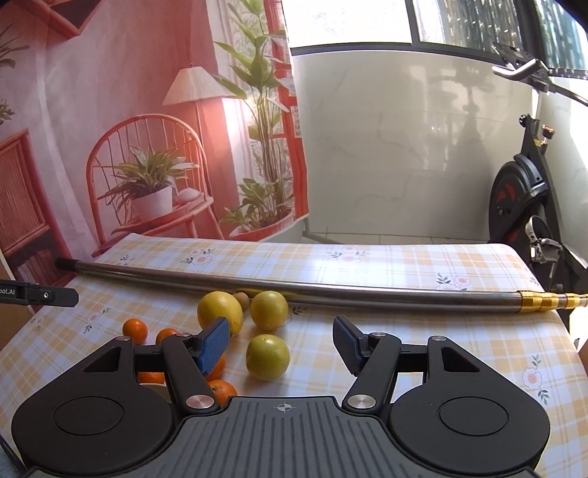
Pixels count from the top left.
The nearer to the camera, of the yellow-green fruit at (268, 356) and the backdrop at (110, 110), is the yellow-green fruit.
The camera is separated from pixel (320, 266) by 435 mm.
Between pixel (121, 85) and the silver pole at (330, 288), the one lying at greater depth is pixel (121, 85).
